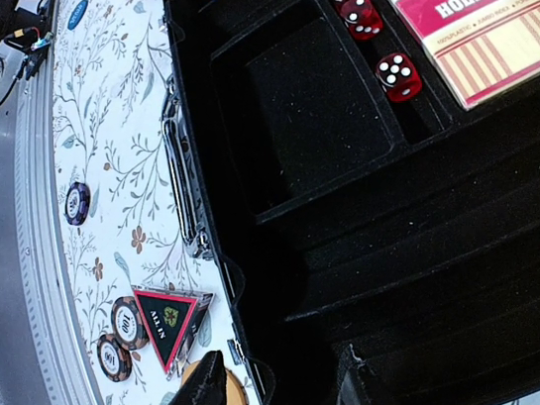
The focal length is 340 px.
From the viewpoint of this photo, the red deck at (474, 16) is 10.4cm away.
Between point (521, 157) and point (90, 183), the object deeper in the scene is point (90, 183).
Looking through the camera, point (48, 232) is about 31.6cm away.
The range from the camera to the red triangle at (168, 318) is 18.9cm.
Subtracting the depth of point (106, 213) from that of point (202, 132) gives -9.7cm.
